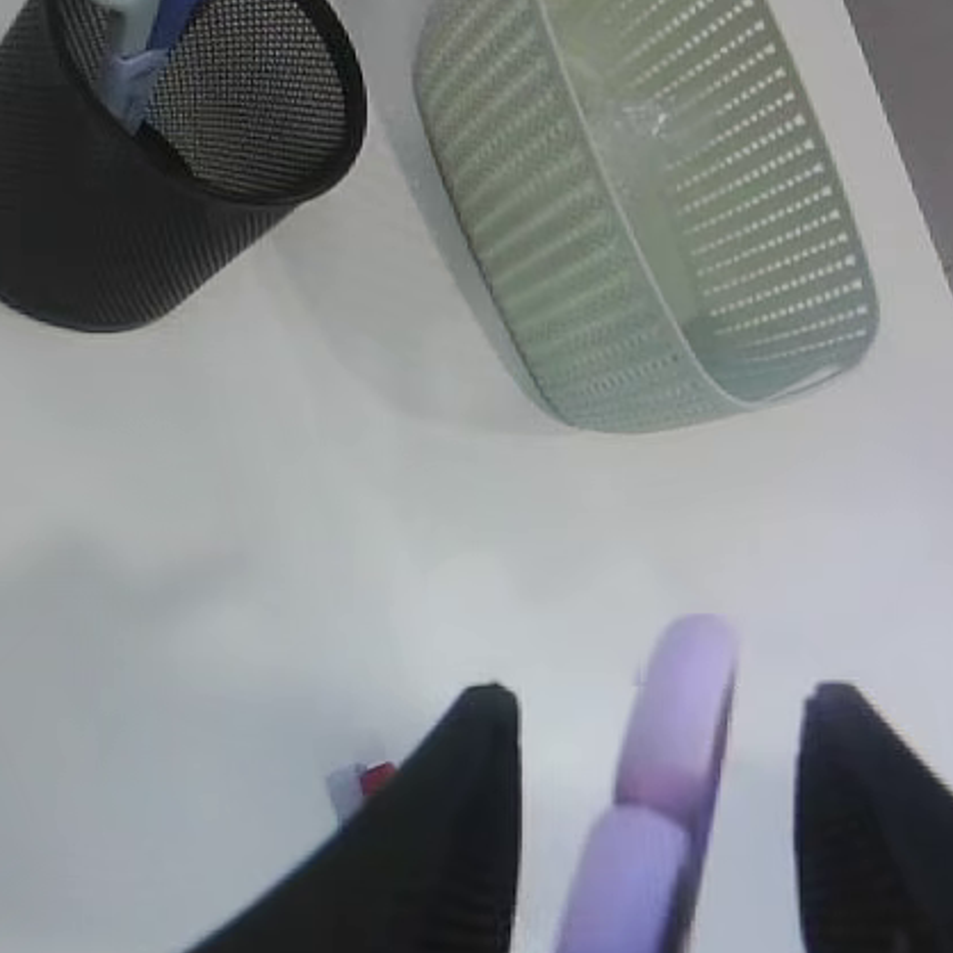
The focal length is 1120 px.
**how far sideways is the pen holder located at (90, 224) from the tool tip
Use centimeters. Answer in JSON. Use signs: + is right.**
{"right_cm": -14.6}

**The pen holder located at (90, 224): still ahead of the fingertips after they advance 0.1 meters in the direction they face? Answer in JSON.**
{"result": true}

